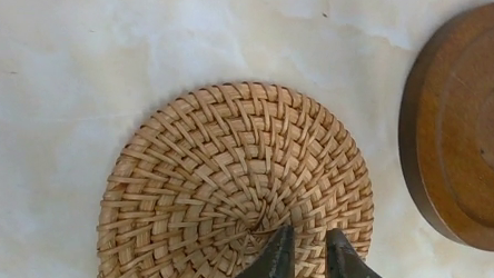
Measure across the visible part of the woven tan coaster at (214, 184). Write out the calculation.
Physical size ≈ 9.6 cm
Opposite edges: (108, 179), (372, 233)
Apparent size = sqrt((372 - 108)^2 + (233 - 179)^2) = 269 px
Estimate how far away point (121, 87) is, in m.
0.131
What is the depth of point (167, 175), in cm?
13.6
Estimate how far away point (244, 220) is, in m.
0.147
